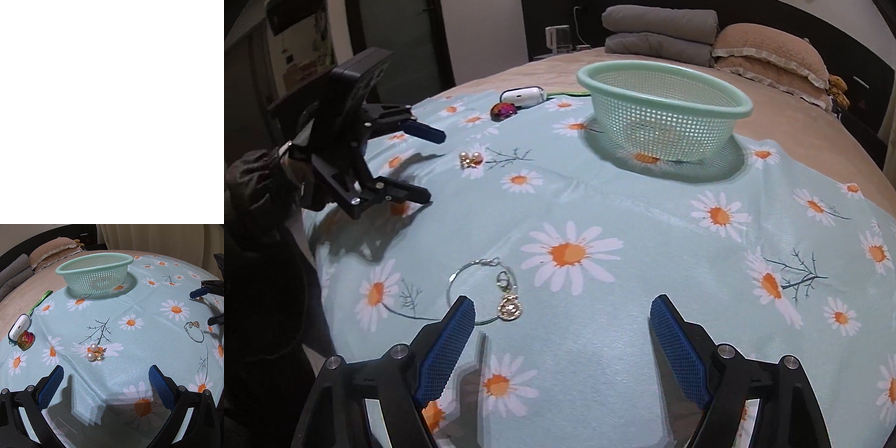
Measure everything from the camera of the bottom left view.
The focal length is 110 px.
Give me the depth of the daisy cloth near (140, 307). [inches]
7.8 in
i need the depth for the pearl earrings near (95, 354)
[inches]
5.7 in
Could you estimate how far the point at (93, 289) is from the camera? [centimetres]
22.4 cm
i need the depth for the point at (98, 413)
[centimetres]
9.6 cm
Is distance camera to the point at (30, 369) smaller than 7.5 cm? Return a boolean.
false
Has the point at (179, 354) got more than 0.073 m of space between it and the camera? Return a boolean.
true
